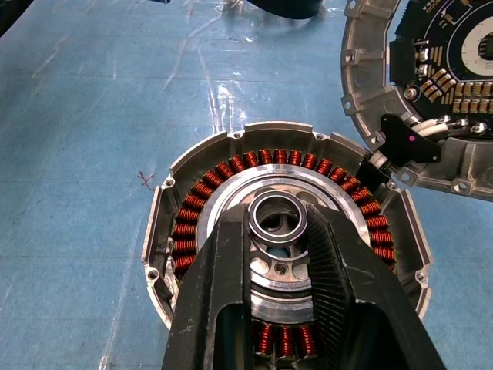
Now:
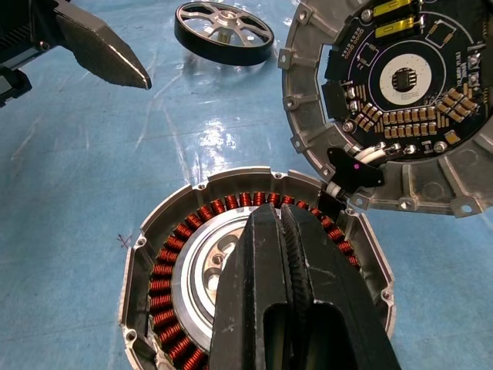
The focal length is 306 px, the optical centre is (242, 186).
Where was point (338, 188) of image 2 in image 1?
[384, 159]
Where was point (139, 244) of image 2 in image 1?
[167, 185]
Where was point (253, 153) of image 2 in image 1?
[288, 112]
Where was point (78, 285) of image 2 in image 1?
[94, 215]
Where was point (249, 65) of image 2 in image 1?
[294, 19]
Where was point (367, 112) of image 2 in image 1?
[438, 80]
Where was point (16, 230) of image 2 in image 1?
[35, 150]
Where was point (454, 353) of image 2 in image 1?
[467, 343]
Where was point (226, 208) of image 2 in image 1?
[259, 162]
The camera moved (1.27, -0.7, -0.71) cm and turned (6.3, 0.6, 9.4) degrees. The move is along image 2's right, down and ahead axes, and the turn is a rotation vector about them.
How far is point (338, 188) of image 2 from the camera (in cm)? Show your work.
Match in image 1: (384, 159)
Lens distortion: small
Without the rotation = (384, 159) rotated by (-6.3, -0.6, -9.4) degrees = (376, 170)
Disparity in x = 376 - 338 = 38 px
Pixels from centre = 376 - 242 = 134 px
Depth = (focal length * move right - pixels from centre * move ahead) / disparity = (306 * 1.27 - 134 * (-0.71)) / 38 = (388.62 - (-95.14)) / 38 = 483.76 / 38 = 12.7 cm
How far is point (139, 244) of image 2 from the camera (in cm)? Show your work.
Match in image 1: (167, 185)
Lens distortion: small
Without the rotation = (167, 185) rotated by (-6.3, -0.6, -9.4) degrees = (167, 231)
Disparity in x = 167 - 139 = 28 px
Pixels from centre = 167 - 242 = -75 px
Depth = (focal length * move right - pixels from centre * move ahead) / disparity = (306 * 1.27 - (-75) * (-0.71)) / 28 = (388.62 - 53.25) / 28 = 335.37 / 28 = 12.0 cm
